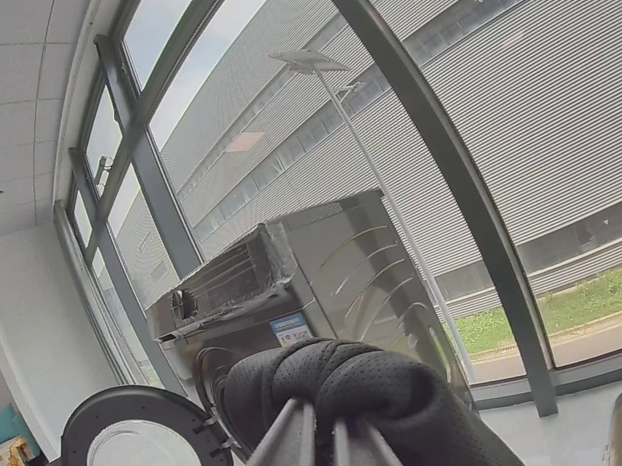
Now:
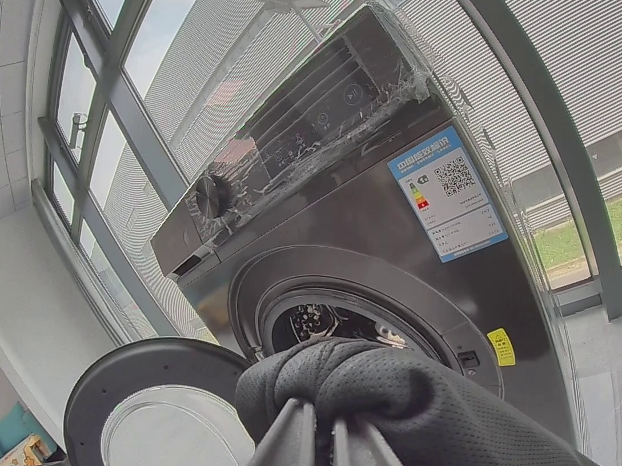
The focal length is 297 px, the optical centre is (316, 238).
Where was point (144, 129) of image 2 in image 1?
[158, 183]
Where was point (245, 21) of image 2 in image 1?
[249, 111]
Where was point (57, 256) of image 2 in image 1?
[68, 273]
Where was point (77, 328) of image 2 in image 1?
[76, 342]
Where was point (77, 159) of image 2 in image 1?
[100, 193]
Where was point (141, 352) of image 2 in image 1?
[127, 394]
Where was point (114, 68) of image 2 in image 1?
[139, 127]
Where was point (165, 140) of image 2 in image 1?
[175, 193]
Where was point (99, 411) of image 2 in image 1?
[91, 431]
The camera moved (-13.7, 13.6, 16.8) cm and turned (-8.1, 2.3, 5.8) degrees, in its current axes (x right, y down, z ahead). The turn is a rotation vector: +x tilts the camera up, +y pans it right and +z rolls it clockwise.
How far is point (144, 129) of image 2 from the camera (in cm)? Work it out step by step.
In image 1: (158, 183)
Lens distortion: too large to triangulate
Estimated depth ~ 140.6 cm
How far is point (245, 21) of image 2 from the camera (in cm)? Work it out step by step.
In image 1: (249, 111)
Lens distortion: too large to triangulate
Estimated depth ~ 96.4 cm
